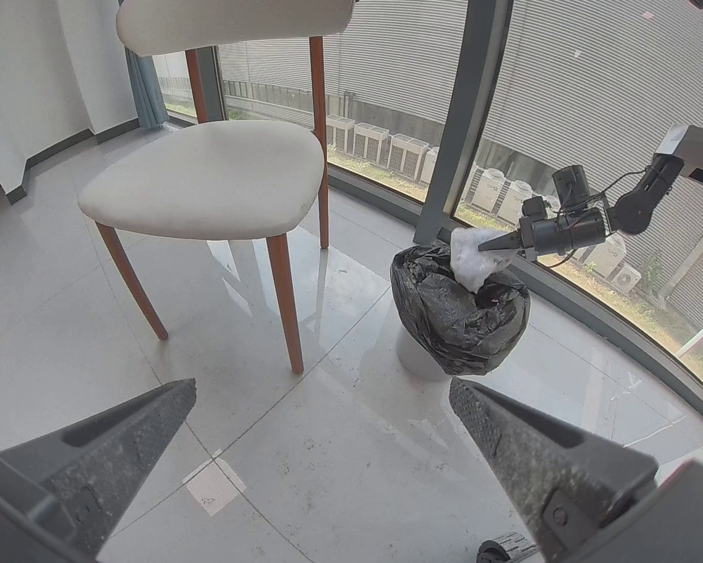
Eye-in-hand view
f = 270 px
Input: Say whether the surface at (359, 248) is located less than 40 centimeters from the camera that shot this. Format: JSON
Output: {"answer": false}
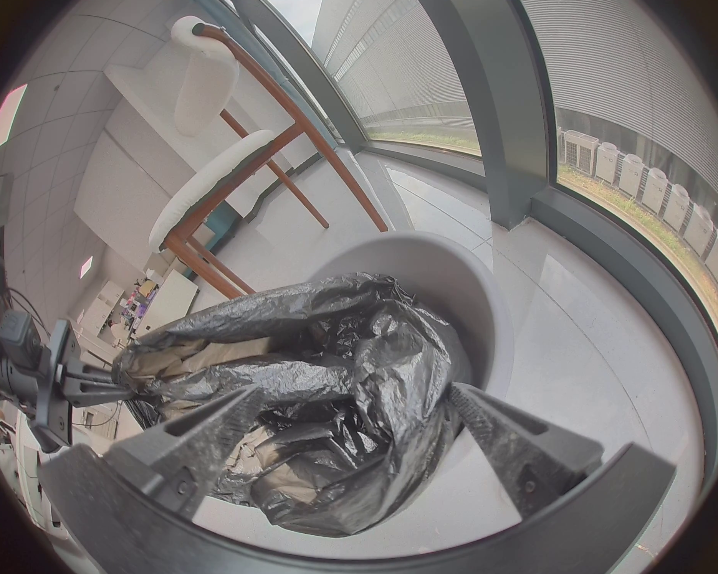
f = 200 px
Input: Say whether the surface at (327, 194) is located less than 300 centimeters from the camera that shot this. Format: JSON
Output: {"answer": true}
